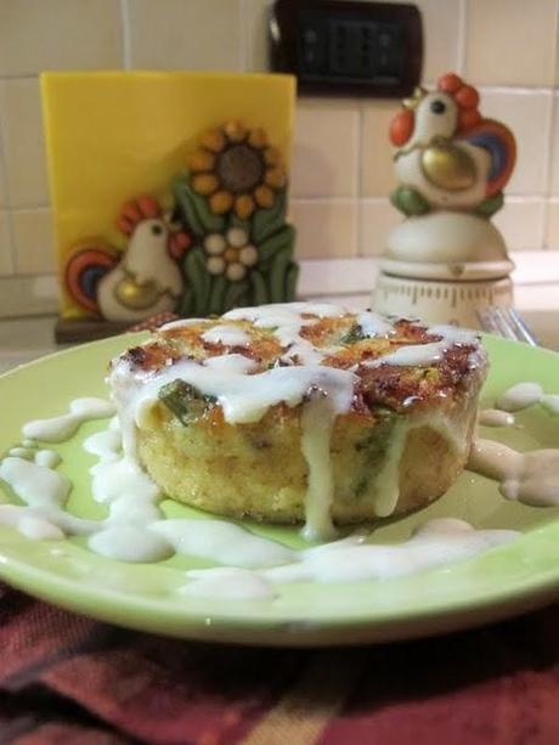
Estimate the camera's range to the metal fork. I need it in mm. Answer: approx. 626 millimetres
